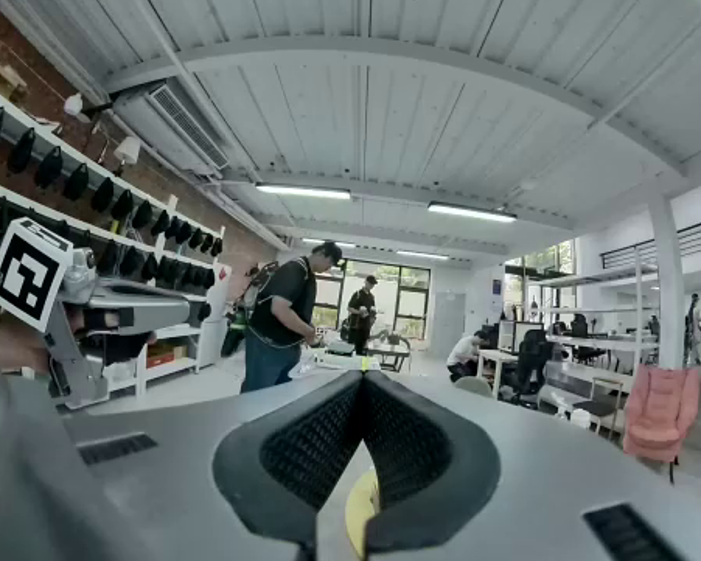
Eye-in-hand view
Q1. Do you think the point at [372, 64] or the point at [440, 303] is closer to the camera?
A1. The point at [372, 64], it seems.

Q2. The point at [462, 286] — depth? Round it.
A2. The depth is 5.5 m.

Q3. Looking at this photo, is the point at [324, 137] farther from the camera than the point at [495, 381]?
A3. no

